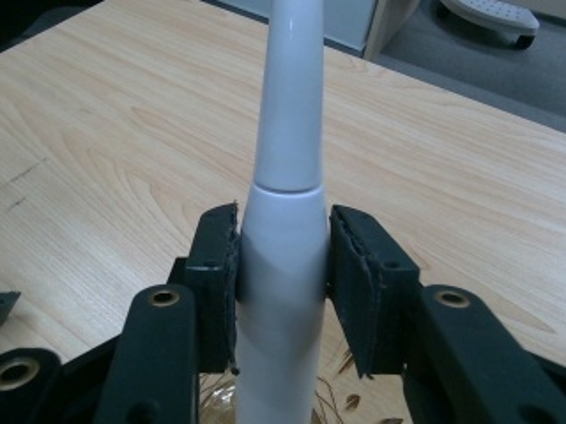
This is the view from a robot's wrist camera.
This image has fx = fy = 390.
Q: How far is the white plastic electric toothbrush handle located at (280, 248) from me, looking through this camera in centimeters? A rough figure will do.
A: 9
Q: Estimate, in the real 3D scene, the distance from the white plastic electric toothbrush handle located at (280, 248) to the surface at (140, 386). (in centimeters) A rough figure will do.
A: 4
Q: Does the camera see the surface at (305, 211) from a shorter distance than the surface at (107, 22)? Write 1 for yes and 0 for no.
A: 1
